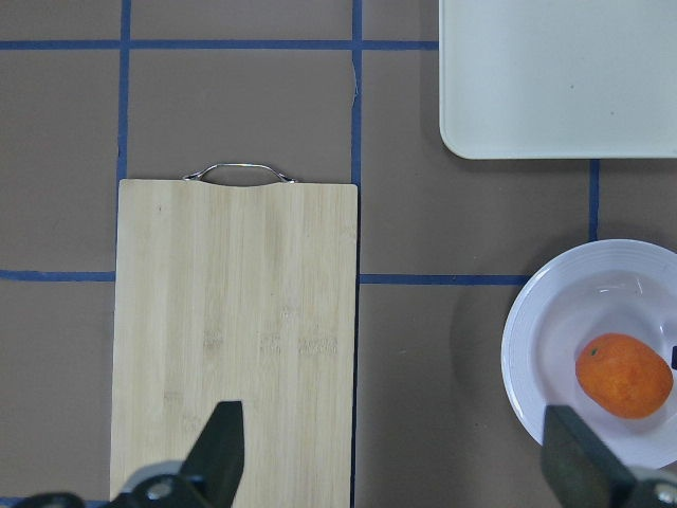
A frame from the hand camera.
Work out how far the spot at pixel (71, 260) is from the camera's viewpoint. Answer: around 502 mm
What distance separates the spot at pixel (387, 389) from the spot at pixel (71, 260)? Answer: around 349 mm
Give me the depth of the spot at pixel (395, 354). Answer: around 496 mm
Find the depth of the spot at pixel (553, 322). Answer: around 481 mm
Measure the straight-line distance from the spot at pixel (467, 267) to the spot at pixel (395, 354). Answer: around 114 mm
Checking: how far is the spot at pixel (425, 112) from my camera right now? Answer: around 496 mm
Checking: how far is the spot at pixel (136, 220) from my camera right now? Answer: around 491 mm
what depth is the spot at pixel (387, 389) at Answer: around 496 mm
